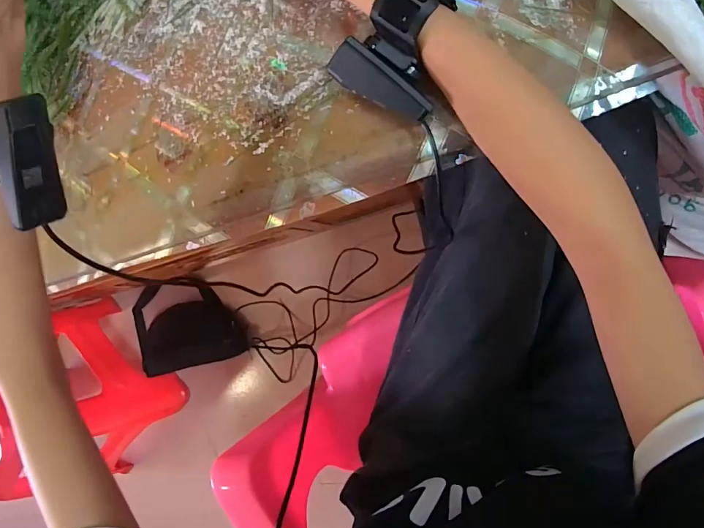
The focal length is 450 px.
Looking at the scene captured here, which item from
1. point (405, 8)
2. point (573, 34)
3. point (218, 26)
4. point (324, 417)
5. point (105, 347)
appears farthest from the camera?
point (105, 347)

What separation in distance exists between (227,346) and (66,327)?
38.3 centimetres

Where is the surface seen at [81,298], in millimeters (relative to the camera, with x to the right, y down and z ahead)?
(-651, 106, 954)

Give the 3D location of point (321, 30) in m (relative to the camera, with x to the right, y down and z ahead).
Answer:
(-0.019, -0.175, 0.305)

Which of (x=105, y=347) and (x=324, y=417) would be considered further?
(x=105, y=347)

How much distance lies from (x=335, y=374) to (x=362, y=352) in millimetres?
43

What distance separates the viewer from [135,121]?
0.36 m

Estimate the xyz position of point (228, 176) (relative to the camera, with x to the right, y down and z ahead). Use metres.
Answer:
(-0.094, -0.066, 0.330)

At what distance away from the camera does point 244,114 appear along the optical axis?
1.067 ft

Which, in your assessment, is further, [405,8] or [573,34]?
[573,34]

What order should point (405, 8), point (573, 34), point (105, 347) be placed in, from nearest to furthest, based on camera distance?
1. point (405, 8)
2. point (573, 34)
3. point (105, 347)

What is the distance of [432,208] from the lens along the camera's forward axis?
46.6cm

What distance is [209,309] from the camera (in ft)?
3.05

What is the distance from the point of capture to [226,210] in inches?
13.31

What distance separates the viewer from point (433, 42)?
0.23 meters

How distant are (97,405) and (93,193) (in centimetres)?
61.1

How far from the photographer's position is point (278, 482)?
399 millimetres

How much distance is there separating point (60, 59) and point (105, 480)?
0.43m

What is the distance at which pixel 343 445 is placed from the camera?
1.778 ft

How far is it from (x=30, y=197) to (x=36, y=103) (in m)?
0.05

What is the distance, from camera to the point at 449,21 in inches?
9.19

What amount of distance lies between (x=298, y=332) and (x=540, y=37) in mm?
702
